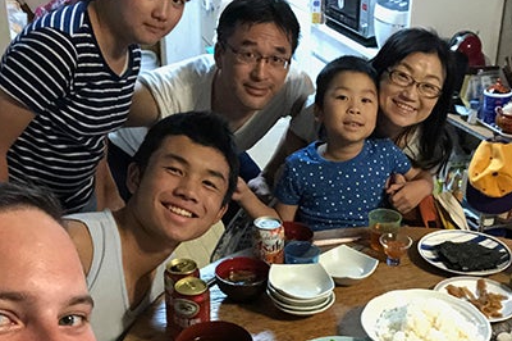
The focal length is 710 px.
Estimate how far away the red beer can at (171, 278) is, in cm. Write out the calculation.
Edge pixels: (199, 269), (166, 317)
Physical size ≈ 12.7 cm
Apparent size = √((199 − 166)² + (317 − 269)²) = 58 px
Depth = focal length × physical size ÷ apparent size = 710 × 12.7 ÷ 58 = 155.5 cm
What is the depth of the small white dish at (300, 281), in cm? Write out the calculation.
Edge pixels: (267, 282), (333, 281)
Physical size ≈ 15.7 cm
Apparent size = √((333 − 267)² + (282 − 281)²) = 66 px
Depth = focal length × physical size ÷ apparent size = 710 × 15.7 ÷ 66 = 168.9 cm
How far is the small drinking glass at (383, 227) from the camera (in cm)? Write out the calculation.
Edge pixels: (381, 208), (381, 252)
Physical size ≈ 12.1 cm
Apparent size = 252 − 208 = 44 px
Depth = focal length × physical size ÷ apparent size = 710 × 12.1 ÷ 44 = 195.2 cm
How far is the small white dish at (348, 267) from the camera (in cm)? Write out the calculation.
Edge pixels: (318, 262), (379, 262)
Physical size ≈ 15.5 cm
Apparent size = 379 − 318 = 61 px
Depth = focal length × physical size ÷ apparent size = 710 × 15.5 ÷ 61 = 180.4 cm
